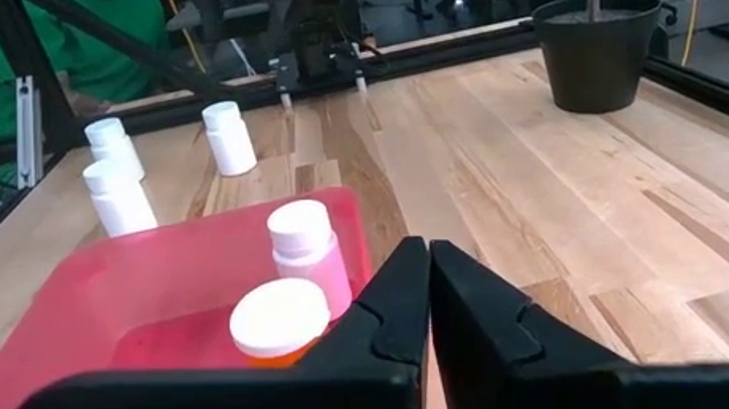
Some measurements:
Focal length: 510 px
Prompt: Stitching this image onto the left end of a panorama, would the green shirt near (110, 78) sit nearer the stitch line than the far edge?
Response: no

Prompt: Which side of the image, right or left, is farther from the pill bottle near (229, 141)?
Response: right

Prompt: Advising a photographer using on-camera flash on two matching objects: which risks being underexposed, the pinkish bottle near (303, 236) or the pill bottle near (229, 141)?
Response: the pill bottle

Prompt: To back away from the green shirt near (110, 78), should the gripper move toward the left or right side of the image?
Response: right

Prompt: Turning the photo upside down by flipping it top to bottom, on which side would the pill bottle near (229, 141) appear, left or right?
Response: left

